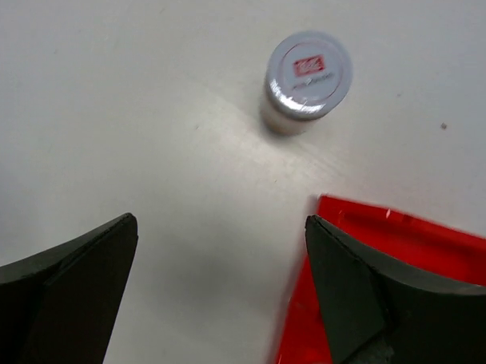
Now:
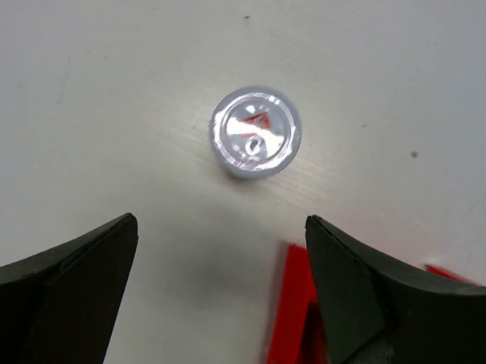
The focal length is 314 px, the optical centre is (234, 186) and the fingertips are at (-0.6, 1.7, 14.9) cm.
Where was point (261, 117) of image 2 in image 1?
[317, 59]
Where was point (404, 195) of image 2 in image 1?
[430, 164]
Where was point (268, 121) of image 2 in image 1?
[323, 63]
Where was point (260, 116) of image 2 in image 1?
[315, 58]
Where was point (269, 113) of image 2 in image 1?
[324, 56]
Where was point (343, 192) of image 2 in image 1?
[374, 156]
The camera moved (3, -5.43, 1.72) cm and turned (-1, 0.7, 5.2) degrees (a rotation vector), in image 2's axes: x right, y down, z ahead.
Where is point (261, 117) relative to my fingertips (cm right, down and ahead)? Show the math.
In image 1: (317, 59)
Lens distortion: small
Corrected for the turn = (317, 59) rotated by (1, -0.7, -5.2) degrees = (301, 46)
Shift in y = 46 - 117 = -71 px
Pixels from centre = 46 - 186 = -140 px
Depth = (focal length * move down - pixels from centre * move ahead) / shift = (314 * (-5.43) - (-140) * 1.72) / (-71) = (-1705.02 - (-240.8)) / (-71) = -1464.22 / (-71) = 20.6 cm
Right of the camera = (x - centre x) * depth / focal length = (261 - 234) * 20.6 / 314 = 1.8 cm
Down from the camera = (y - centre y) * depth / focal length = (117 - 186) * 20.6 / 314 = -4.5 cm
Offset = (right, down, depth) - fingertips = (1.8, -4.5, 20.6) - (-0.6, 1.7, 14.9) = (2.4, -6.2, 5.7) cm
Is that point where the fingertips would close? no
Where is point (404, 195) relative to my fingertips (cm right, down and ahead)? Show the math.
In image 1: (430, 164)
Lens distortion: small
Corrected for the turn = (430, 164) rotated by (1, -0.7, -5.2) degrees = (422, 141)
Shift in y = 141 - 195 = -54 px
Pixels from centre = 141 - 186 = -45 px
Depth = (focal length * move down - pixels from centre * move ahead) / shift = (314 * (-5.43) - (-45) * 1.72) / (-54) = (-1705.02 - (-77.4)) / (-54) = -1627.62 / (-54) = 30.1 cm
Right of the camera: about 16.4 cm
Down from the camera: about 0.8 cm
Offset = (right, down, depth) - fingertips = (16.4, 0.8, 30.1) - (-0.6, 1.7, 14.9) = (17.0, -0.9, 15.2) cm
Is that point where the fingertips would close? no
